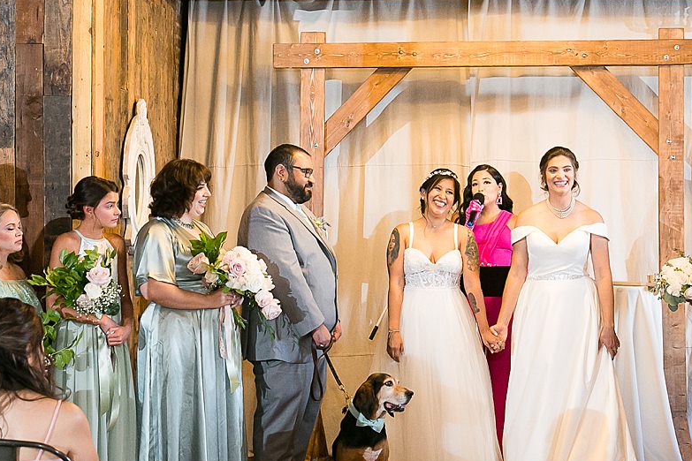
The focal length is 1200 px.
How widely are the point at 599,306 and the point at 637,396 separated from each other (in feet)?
2.03

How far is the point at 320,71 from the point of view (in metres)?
7.40

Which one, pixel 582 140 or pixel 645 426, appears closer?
pixel 645 426

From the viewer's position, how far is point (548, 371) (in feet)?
19.9

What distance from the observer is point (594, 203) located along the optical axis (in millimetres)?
7832

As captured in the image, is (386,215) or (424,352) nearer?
(424,352)

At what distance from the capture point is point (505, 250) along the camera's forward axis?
7.11m

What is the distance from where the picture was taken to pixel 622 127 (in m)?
7.82

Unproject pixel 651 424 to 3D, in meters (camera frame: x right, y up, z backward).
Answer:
(1.68, -1.07, -6.53)

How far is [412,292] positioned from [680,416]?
1.76 meters

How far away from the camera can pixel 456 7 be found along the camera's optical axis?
315 inches

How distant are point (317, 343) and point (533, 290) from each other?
1.19m

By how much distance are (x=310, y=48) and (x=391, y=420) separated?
240 cm

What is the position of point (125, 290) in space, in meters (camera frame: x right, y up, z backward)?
(-1.15, -0.31, -6.39)

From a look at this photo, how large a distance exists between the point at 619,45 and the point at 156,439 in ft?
12.2

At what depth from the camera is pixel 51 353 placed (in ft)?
17.0

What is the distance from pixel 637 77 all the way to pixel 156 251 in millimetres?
3819

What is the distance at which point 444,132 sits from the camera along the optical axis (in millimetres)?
8027

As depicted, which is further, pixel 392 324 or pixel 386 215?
pixel 386 215

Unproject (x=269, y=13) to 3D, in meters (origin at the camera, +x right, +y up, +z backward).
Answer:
(-0.52, 1.48, -8.17)

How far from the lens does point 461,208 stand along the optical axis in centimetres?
727
